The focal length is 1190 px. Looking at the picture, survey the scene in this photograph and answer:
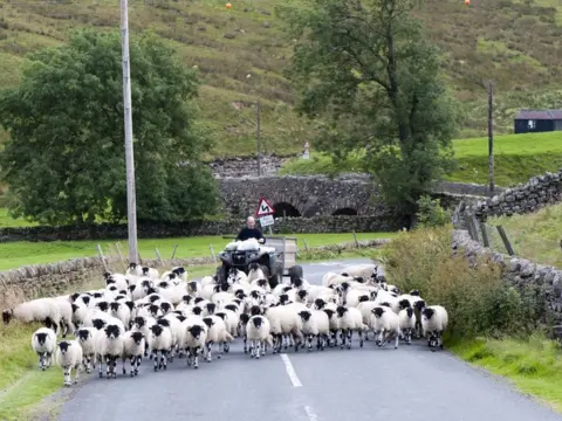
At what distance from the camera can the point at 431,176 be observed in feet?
228

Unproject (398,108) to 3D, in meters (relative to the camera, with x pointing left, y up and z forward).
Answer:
(-6.98, 6.07, 70.56)

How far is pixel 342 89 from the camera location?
73220mm

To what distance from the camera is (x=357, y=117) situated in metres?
75.5

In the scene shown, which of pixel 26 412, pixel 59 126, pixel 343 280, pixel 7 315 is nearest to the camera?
pixel 26 412

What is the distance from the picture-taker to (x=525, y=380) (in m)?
20.0

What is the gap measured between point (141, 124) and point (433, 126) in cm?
1732

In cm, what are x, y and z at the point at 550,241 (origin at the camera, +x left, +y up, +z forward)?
(-687, -79, 3034)

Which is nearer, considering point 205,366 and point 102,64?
point 205,366

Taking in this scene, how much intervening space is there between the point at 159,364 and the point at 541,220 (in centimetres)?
1751

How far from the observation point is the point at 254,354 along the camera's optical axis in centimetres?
2375

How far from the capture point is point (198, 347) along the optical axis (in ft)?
75.3

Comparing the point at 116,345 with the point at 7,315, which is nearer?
the point at 116,345

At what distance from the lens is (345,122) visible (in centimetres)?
7697

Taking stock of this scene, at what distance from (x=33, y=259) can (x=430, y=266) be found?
978 inches

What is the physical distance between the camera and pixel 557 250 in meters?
28.7

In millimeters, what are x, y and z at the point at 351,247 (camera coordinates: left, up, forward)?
(-3487, -1815, 58561)

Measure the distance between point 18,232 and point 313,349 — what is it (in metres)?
46.4

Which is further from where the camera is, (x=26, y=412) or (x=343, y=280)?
(x=343, y=280)

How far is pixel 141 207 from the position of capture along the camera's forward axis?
71873 millimetres

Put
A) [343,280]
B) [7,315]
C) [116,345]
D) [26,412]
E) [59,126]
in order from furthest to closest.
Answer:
[59,126]
[343,280]
[7,315]
[116,345]
[26,412]

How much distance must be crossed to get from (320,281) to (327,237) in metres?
26.6

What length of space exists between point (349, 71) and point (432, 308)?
4943 centimetres
